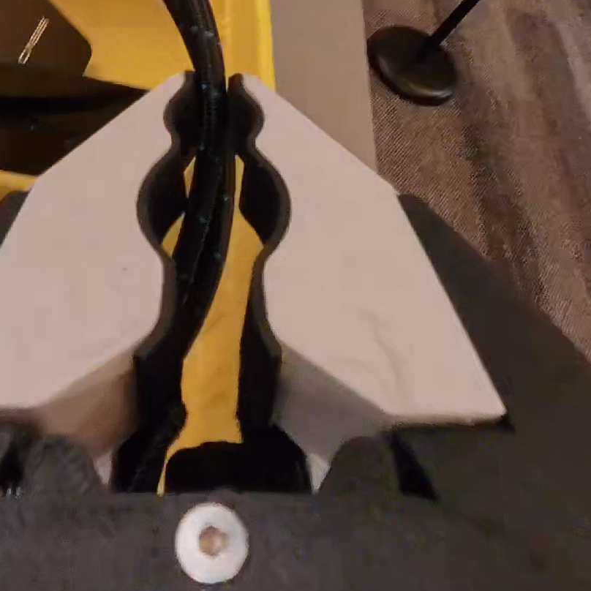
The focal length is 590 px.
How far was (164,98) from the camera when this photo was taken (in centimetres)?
11.0

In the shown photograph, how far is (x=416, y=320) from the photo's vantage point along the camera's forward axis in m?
0.08

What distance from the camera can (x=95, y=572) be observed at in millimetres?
53

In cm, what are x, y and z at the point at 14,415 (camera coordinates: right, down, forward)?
(-3.0, 1.2, 6.5)

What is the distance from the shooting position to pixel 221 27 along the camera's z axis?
23.2 cm

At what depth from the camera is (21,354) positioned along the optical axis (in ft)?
0.23

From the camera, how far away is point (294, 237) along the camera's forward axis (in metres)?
0.09

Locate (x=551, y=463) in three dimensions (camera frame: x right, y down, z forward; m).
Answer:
(0.025, 0.015, 0.070)

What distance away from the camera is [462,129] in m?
1.44

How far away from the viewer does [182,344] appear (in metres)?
0.13

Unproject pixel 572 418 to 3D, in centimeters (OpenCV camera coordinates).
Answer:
(2.9, 1.1, 7.4)

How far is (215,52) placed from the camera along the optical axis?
12.4 cm
